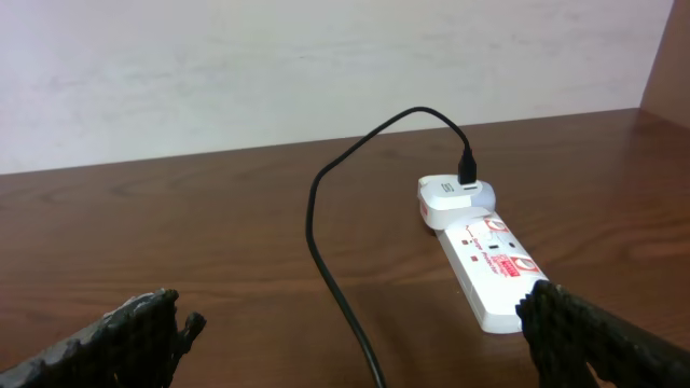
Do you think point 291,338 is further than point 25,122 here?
No

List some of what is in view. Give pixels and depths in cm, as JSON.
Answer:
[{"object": "socket", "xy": [485, 259], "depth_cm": 30.4}, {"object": "pale wall", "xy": [325, 65], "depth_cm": 56.5}]

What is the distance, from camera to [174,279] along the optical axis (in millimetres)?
353

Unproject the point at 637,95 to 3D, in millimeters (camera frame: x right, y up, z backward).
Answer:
(531, 174, -621)

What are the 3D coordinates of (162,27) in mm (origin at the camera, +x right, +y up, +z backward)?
(-267, 246, -516)

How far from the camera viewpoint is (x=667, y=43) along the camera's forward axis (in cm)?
56.2

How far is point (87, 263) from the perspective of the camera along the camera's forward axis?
15.32 inches

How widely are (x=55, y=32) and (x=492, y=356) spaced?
2.262 feet

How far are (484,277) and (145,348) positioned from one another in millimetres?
266

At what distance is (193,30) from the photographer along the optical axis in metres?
0.52

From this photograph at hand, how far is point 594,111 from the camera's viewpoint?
62.9 cm

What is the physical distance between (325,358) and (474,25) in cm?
53.1

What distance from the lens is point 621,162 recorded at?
0.47m

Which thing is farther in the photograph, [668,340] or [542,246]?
[542,246]

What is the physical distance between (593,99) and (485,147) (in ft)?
0.86

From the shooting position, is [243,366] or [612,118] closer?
[243,366]

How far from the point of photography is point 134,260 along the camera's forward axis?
387 mm

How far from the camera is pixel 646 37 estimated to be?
0.57 m
